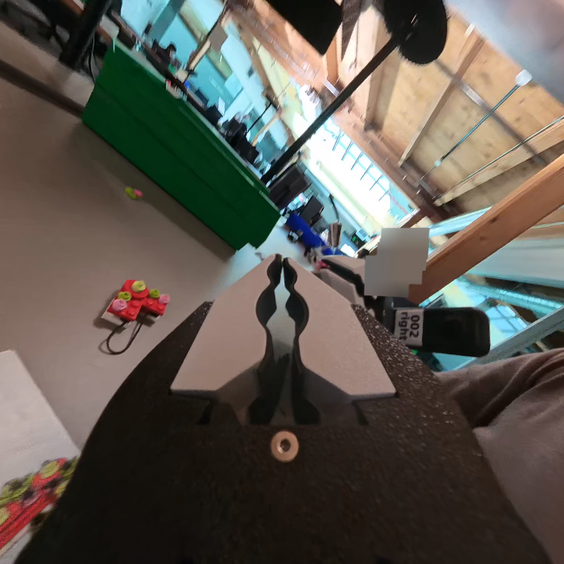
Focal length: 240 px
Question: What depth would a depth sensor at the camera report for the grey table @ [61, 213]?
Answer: From the lens, the grey table @ [61, 213] is about 18 cm away.

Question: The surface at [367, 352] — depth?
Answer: The distance between the lens and the surface at [367, 352] is 8 cm.

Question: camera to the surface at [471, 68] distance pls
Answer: Seen from the camera, the surface at [471, 68] lies at a depth of 282 cm.

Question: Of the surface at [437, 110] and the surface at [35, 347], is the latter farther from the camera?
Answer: No.

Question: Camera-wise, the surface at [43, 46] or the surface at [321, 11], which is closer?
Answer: Between the surface at [43, 46] and the surface at [321, 11], the lens is nearest to the surface at [321, 11].

